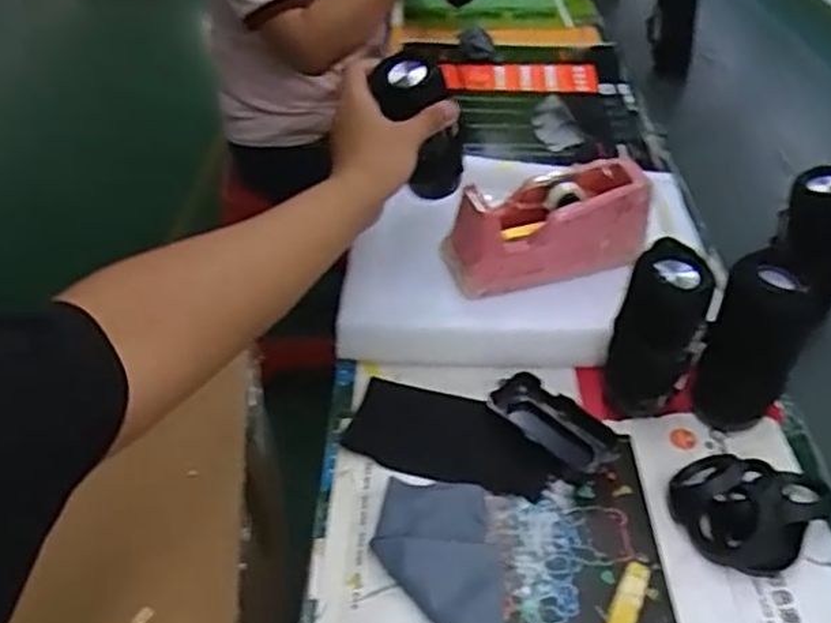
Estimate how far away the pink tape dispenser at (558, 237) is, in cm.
75.9
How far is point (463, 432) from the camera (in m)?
0.62
